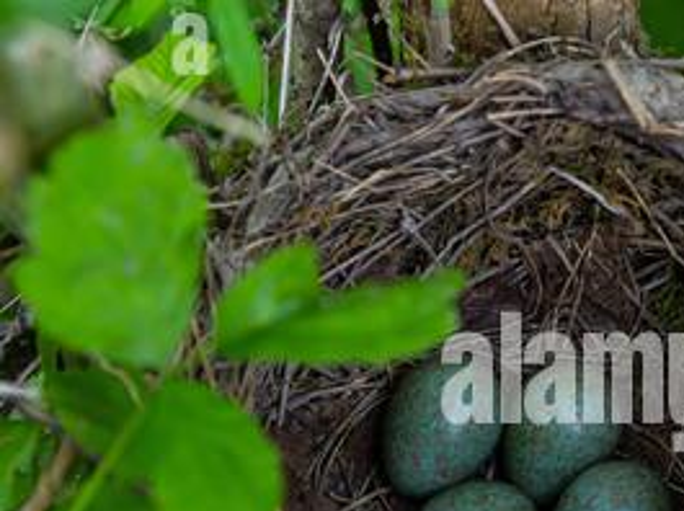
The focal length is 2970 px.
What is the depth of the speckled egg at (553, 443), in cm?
58.6
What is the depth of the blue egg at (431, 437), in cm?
57.9
